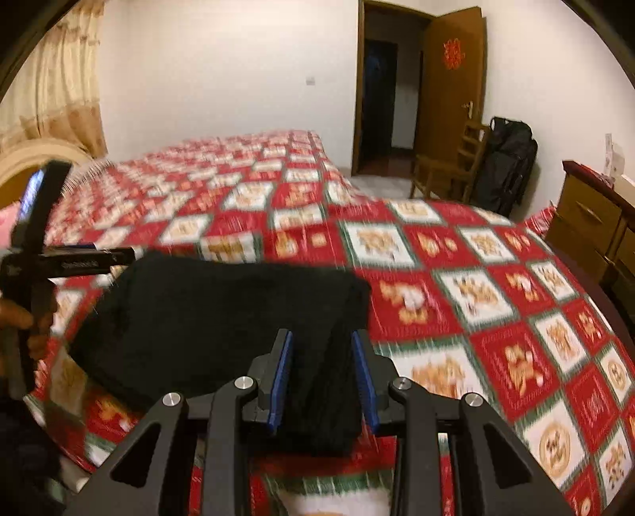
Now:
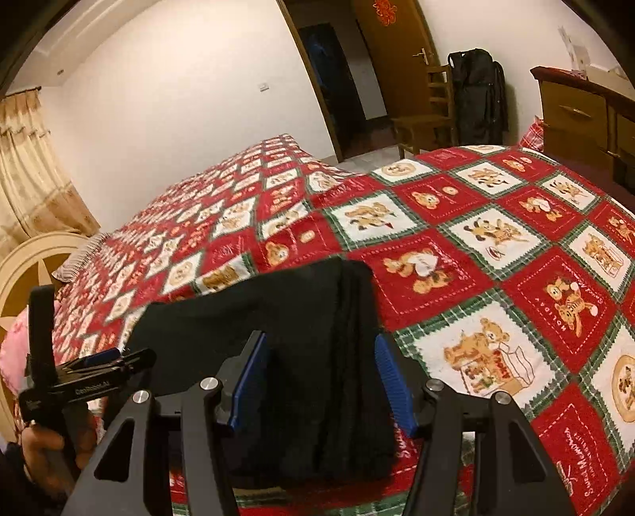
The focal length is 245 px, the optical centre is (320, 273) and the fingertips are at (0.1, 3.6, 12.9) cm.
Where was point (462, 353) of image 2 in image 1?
[425, 377]
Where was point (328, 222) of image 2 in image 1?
[340, 234]
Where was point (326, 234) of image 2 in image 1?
[336, 244]
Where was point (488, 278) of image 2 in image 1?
[461, 327]
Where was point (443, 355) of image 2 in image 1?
[411, 373]
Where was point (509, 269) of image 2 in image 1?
[479, 326]
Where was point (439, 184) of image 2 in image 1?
[443, 236]
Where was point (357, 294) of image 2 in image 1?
[359, 304]
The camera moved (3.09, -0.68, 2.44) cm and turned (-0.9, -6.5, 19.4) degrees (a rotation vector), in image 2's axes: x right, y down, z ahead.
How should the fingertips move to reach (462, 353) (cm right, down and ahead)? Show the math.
Match in image 1: (425, 377)
Lens distortion: large, but it mostly cancels out here
With the camera's turn undone = (425, 377) rotated by (0.9, 6.5, -19.4) degrees = (489, 331)
Disparity in x = 489 - 462 = 27 px
Pixels from centre = 489 - 320 = 169 px
Depth = (focal length * move right - pixels from centre * move ahead) / disparity = (245 * 3.09 - 169 * 2.44) / 27 = (757.05 - 412.36) / 27 = 344.69 / 27 = 12.8 cm
Right of the camera ≈ 8.9 cm
Down from the camera ≈ 5.0 cm
Offset = (right, down, depth) - fingertips = (8.9, 5.0, 12.8) - (0.1, 3.6, 12.9) = (8.8, 1.4, -0.1) cm
Between the fingers? no
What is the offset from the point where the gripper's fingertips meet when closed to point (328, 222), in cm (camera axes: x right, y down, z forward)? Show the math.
Match in image 1: (340, 234)
Lens distortion: small
With the camera's turn undone = (340, 234) rotated by (0.9, 6.5, -19.4) degrees = (353, 220)
Disparity in x = 353 - 328 = 25 px
Pixels from centre = 353 - 320 = 33 px
Depth = (focal length * move right - pixels from centre * move ahead) / disparity = (245 * 3.09 - 33 * 2.44) / 25 = (757.05 - 80.52) / 25 = 676.53 / 25 = 27.1 cm
Right of the camera = (x - centre x) * depth / focal length = (328 - 320) * 27.1 / 245 = 0.9 cm
Down from the camera = (y - centre y) * depth / focal length = (222 - 273) * 27.1 / 245 = -5.6 cm
Offset = (right, down, depth) - fingertips = (0.9, -5.6, 27.1) - (0.1, 3.6, 12.9) = (0.8, -9.2, 14.2) cm
Between the fingers? no
